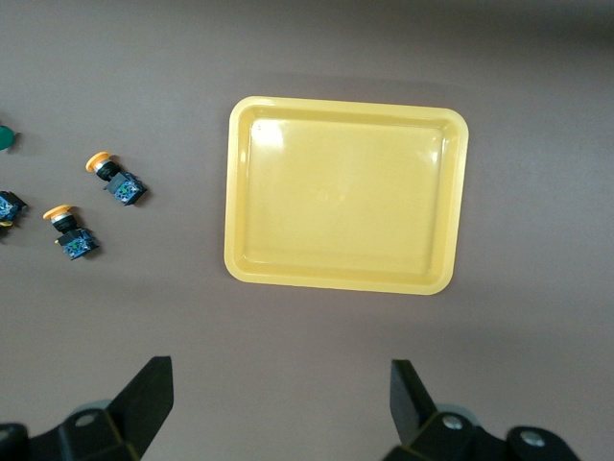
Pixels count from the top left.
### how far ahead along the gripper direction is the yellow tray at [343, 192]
40.1 cm

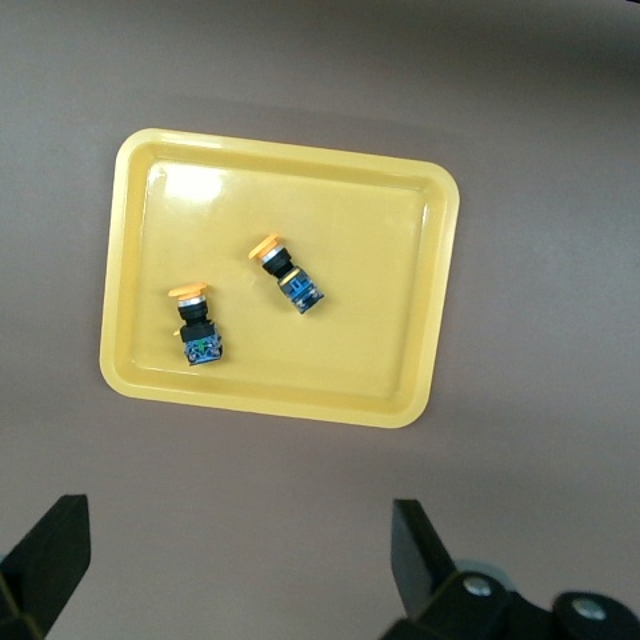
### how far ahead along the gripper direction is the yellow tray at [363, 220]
37.8 cm

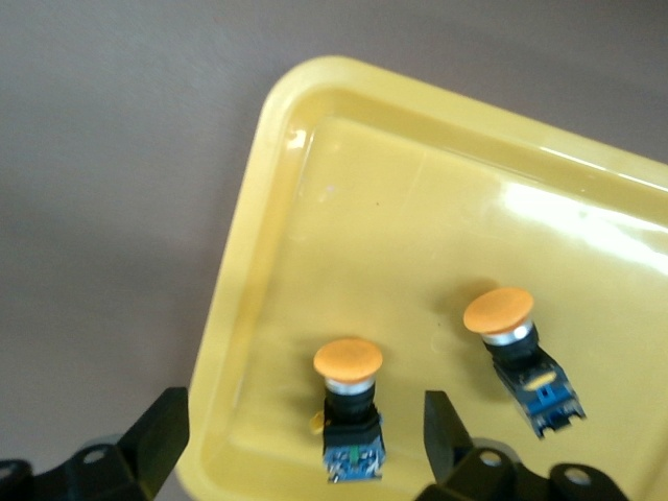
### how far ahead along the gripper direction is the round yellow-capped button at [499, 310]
6.4 cm

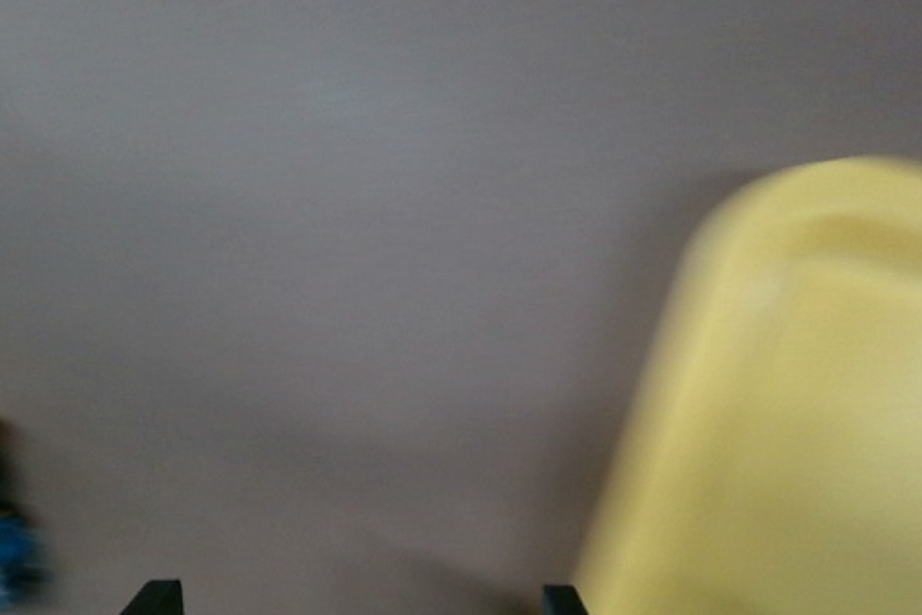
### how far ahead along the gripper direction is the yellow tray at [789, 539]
5.9 cm

